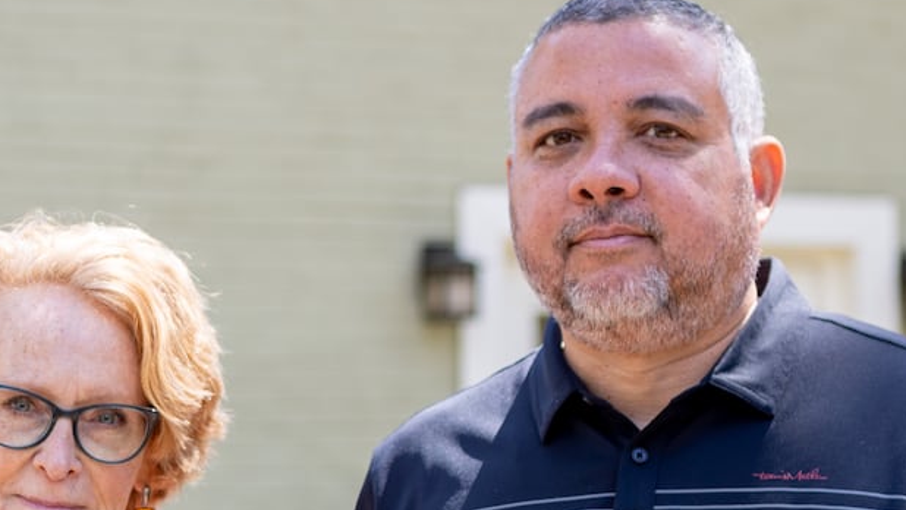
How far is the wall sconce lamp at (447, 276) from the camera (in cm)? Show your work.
Endpoints: (447, 240), (447, 322)
True size ≈ 27.6 cm
Size in the image = 322 - 240 = 82 px
Focal length ≈ 2350 px
Depth = focal length × true size / size in the image = 2350 × 27.6 / 82 = 791.0 cm
